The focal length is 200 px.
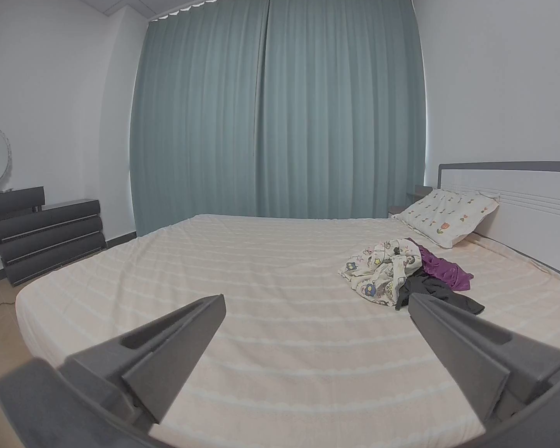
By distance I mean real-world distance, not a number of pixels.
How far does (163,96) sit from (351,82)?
2085mm

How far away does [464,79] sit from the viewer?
0.78 m

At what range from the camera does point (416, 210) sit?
123.1cm

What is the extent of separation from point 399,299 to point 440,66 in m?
1.88

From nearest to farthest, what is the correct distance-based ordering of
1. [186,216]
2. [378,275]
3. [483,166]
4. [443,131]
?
[378,275] < [483,166] < [443,131] < [186,216]

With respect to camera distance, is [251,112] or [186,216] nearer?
[251,112]

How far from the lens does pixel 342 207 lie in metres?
1.83

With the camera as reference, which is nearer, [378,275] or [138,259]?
[378,275]

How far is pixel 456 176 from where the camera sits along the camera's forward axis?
103.5 centimetres

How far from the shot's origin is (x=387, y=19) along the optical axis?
1.21 m

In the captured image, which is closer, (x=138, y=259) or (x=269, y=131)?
(x=138, y=259)

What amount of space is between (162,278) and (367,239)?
0.97 m

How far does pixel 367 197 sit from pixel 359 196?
0.08m

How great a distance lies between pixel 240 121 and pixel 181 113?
0.74m

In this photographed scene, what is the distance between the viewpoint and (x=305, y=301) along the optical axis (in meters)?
0.57

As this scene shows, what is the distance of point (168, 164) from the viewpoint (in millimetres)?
2119

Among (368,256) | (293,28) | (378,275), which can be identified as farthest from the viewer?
(293,28)

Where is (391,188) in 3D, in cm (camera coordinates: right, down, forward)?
(106.4, -32.8, 171.2)

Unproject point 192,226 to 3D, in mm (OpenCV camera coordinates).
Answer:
(-615, 27, 1393)

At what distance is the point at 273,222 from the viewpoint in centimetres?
147.2

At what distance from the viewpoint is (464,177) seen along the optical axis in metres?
0.95

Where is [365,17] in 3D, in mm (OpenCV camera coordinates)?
(773, -2082, 1267)

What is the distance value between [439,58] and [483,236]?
1.50m
